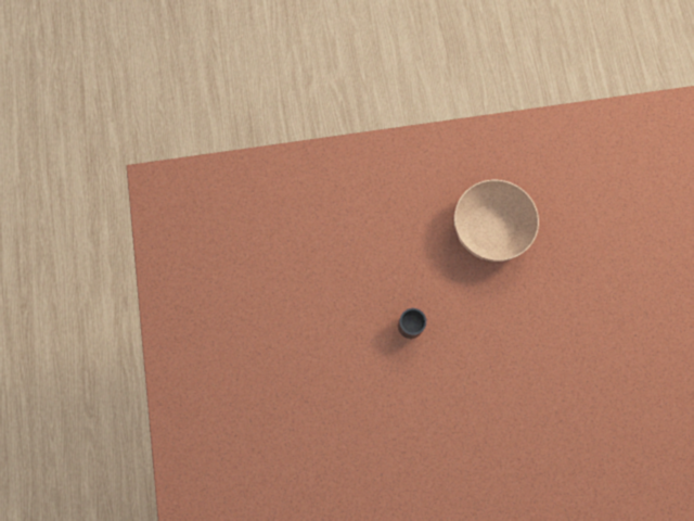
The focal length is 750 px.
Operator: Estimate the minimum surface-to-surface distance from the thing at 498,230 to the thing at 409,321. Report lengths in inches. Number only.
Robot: 4.0
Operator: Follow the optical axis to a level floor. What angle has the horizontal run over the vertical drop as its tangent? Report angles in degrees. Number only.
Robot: 14
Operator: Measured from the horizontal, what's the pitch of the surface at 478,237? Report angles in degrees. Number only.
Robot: 1
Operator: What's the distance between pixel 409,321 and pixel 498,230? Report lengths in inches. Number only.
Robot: 6.9
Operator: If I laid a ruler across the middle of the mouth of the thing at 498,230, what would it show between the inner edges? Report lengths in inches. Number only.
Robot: 4.2
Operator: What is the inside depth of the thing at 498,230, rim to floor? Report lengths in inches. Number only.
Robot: 1.6
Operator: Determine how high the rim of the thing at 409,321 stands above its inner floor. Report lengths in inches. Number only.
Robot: 1.3
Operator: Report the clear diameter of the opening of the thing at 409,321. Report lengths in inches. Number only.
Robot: 1.2
